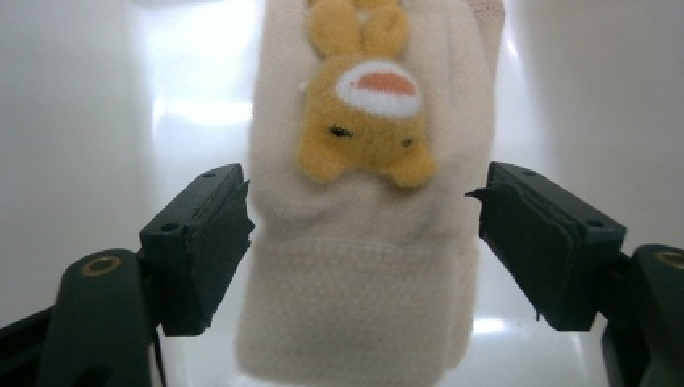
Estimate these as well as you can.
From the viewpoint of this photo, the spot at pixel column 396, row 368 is one hundred seventeen millimetres away.
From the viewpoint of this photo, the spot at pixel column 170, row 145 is one hundred fifty-eight millimetres away.
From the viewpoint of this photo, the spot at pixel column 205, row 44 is one hundred sixty-four millimetres away.
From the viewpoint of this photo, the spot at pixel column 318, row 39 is one hundred forty-three millimetres away.
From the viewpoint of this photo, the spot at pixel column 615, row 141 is one hundred sixty-seven millimetres away.
